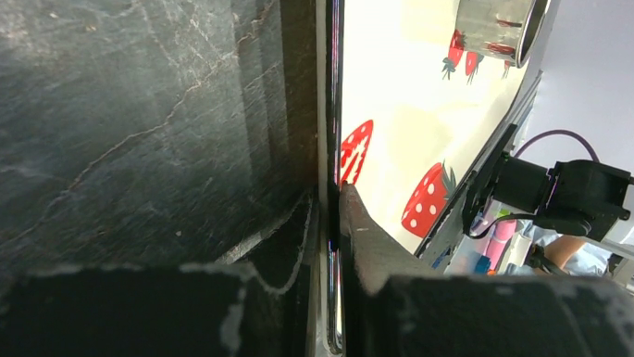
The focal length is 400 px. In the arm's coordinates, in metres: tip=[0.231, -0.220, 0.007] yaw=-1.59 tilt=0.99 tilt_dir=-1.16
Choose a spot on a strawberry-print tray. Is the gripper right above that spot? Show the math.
Strawberry-print tray: at (427, 92)
Going straight down, the gripper lands at: (317, 187)
Offset right in the picture ≈ 0.094 m
Offset up in the picture ≈ 0.007 m
Picture right, in the arm's axes = (cos(yaw), sin(yaw)) = (cos(-1.59), sin(-1.59)) = (-0.019, -1.000)
Picture up, in the arm's axes = (-sin(yaw), cos(yaw)) = (1.000, -0.019)
Move = offset right × picture right + offset up × picture up = 0.094 × (-0.019, -1.000) + 0.007 × (1.000, -0.019) = (0.005, -0.094) m
New position = tip + move = (0.231, -0.220) + (0.005, -0.094) = (0.236, -0.314) m
Distance to move = √(0.005² + (-0.094)²) = 0.094 m
Lined up (within 0.02 m)? 0.094 ≥ 0.02, so no
